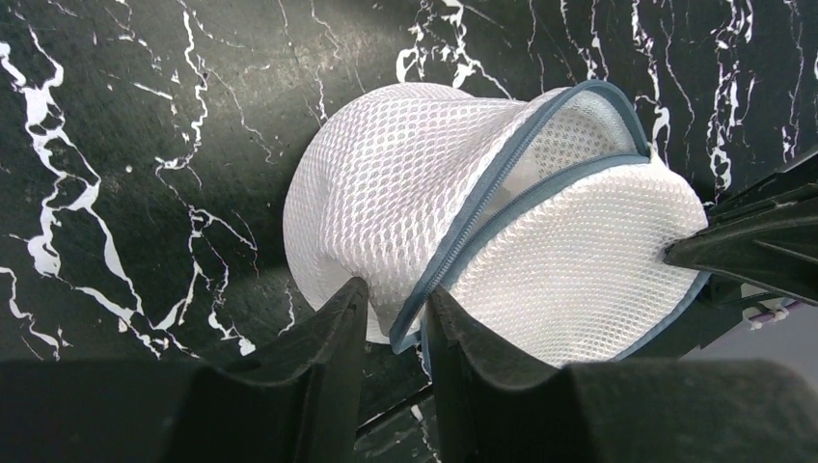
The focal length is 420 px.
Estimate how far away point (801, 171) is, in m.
0.19
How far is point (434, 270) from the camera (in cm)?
13.6
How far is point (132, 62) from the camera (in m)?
0.20
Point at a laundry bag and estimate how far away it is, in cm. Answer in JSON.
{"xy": [552, 188], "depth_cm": 15.9}
